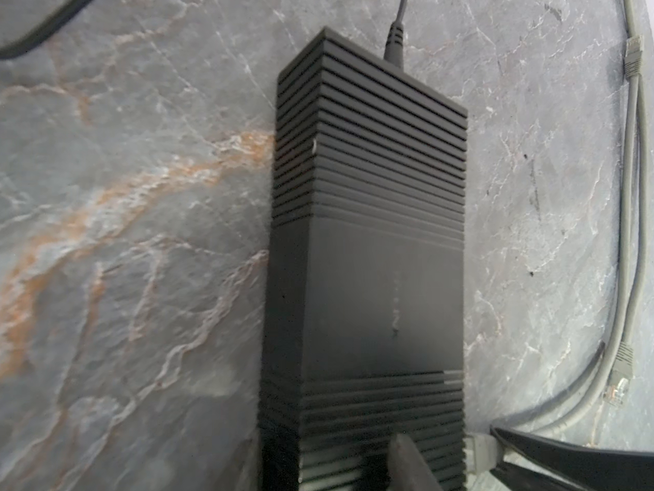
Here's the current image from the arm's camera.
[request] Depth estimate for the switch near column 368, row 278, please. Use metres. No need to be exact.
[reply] 0.10
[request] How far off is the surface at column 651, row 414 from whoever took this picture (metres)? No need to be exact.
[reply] 0.30
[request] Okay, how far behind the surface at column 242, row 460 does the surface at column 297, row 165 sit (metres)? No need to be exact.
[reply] 0.02
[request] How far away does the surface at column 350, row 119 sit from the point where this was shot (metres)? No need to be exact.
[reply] 0.10
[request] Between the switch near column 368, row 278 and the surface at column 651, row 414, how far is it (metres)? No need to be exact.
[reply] 0.36
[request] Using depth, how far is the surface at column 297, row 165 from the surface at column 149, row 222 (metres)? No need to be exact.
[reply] 0.04
